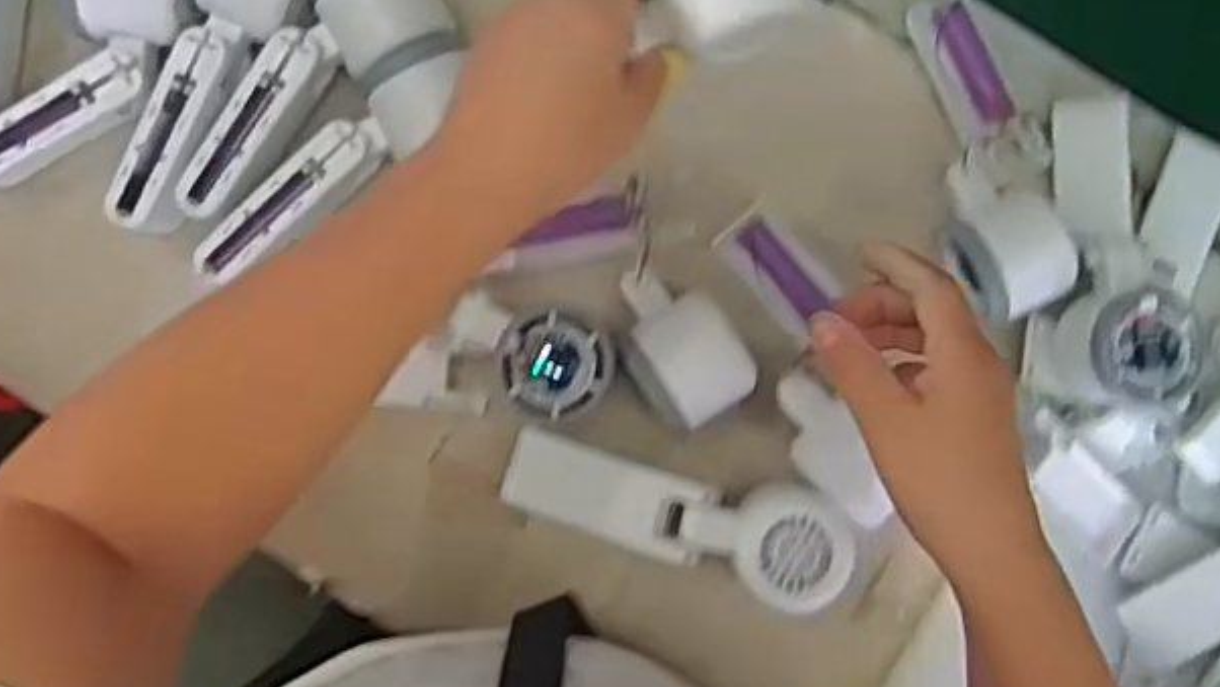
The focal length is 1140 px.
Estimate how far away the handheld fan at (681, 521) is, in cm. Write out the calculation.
Edge pixels: (515, 444), (857, 576)
True size ≈ 18.3 cm
Apparent size = sqrt((857 - 515)^2 + (576 - 444)^2) = 367 px
Distance = focal length * true size / apparent size = 1140 * 18.3 / 367 = 56.8 cm
